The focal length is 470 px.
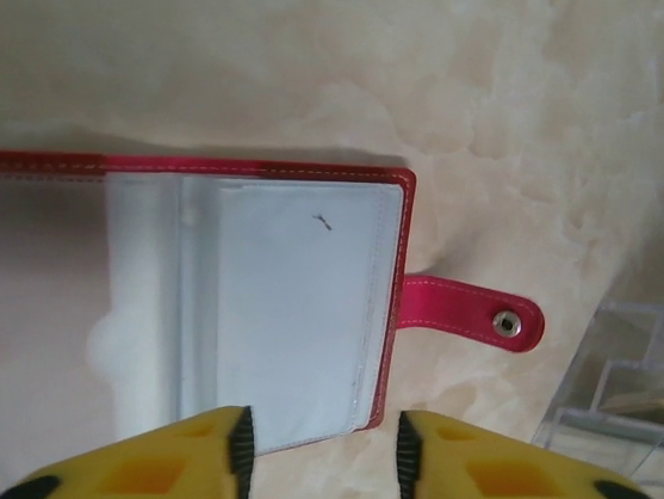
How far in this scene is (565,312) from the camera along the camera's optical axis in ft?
0.79

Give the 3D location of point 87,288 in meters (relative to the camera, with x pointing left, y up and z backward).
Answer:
(0.063, -0.010, -0.119)

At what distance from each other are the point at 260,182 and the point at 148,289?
0.141 feet

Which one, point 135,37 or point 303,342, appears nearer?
point 135,37

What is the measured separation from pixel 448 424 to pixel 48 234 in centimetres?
10.1

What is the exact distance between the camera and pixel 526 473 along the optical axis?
70 millimetres

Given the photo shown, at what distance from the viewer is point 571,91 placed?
0.20 m

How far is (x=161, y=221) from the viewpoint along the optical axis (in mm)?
124

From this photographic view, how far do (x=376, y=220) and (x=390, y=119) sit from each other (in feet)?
0.12

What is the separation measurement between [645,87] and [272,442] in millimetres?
230

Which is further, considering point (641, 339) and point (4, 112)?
point (641, 339)

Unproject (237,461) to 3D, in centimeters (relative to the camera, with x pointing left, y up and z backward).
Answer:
(1.7, -3.8, -8.4)

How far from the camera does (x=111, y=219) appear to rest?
0.12m

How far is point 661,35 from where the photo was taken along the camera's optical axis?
219 millimetres

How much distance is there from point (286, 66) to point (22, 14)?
0.218ft

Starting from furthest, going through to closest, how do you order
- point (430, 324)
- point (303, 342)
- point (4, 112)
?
point (430, 324) → point (303, 342) → point (4, 112)

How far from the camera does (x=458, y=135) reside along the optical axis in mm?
177

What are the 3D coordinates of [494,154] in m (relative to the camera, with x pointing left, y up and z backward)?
(-0.064, 0.038, -0.188)

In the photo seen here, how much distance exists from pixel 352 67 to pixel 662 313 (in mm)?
205

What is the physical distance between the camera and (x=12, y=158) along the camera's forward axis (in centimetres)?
10.7

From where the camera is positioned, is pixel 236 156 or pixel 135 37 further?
pixel 236 156

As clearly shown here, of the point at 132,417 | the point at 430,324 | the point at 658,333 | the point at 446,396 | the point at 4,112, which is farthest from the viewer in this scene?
the point at 658,333

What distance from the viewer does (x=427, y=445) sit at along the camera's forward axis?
2.94 inches
